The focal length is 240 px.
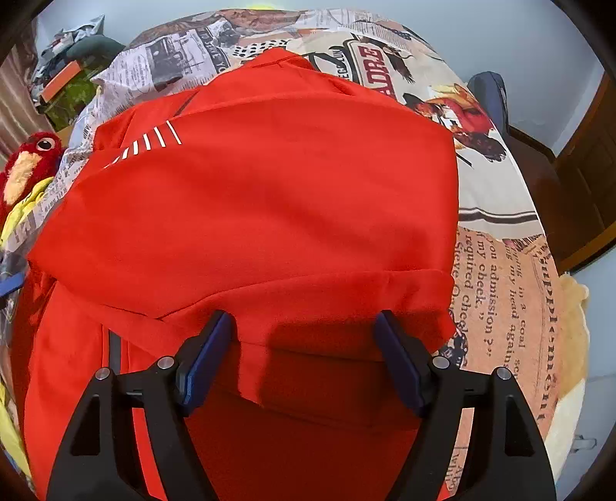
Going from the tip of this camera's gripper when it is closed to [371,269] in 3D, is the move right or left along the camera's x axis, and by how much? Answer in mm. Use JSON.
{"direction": "right", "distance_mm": 31}

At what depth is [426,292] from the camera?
98mm

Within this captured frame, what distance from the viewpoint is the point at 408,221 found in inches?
4.41

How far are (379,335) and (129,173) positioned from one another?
7.16 inches

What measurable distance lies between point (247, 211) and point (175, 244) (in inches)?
1.71

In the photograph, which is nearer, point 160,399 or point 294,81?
point 160,399

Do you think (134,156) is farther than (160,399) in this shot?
Yes

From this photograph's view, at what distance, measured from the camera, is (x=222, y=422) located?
8.9 cm

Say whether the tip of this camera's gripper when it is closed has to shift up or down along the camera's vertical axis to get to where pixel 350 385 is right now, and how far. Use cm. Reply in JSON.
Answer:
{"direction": "down", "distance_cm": 2.2}

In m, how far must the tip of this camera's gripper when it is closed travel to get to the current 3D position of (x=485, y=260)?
0.14

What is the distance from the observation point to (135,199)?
0.412 ft

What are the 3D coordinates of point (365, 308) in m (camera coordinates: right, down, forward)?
(0.029, 0.023, 0.101)

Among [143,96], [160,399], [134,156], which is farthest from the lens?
[143,96]

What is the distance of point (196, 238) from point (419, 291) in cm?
11.4

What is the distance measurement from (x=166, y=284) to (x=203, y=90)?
19.4 centimetres

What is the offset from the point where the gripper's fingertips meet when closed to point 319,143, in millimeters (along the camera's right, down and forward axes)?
(10, -104, 2)

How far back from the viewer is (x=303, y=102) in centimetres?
14.0

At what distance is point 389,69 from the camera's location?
0.781ft

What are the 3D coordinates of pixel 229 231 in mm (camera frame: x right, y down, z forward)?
(-37, -13, 116)

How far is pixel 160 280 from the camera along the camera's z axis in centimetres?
10.9

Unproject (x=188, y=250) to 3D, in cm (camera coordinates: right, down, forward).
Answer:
(-5.9, -0.3, 11.3)

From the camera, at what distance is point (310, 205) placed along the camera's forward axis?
11.7cm

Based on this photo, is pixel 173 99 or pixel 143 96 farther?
pixel 143 96

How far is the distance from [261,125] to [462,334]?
0.613ft

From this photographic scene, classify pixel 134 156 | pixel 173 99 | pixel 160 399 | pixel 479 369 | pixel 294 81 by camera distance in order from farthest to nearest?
pixel 173 99, pixel 294 81, pixel 134 156, pixel 479 369, pixel 160 399

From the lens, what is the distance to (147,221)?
12.1 cm

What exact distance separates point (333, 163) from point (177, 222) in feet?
0.31
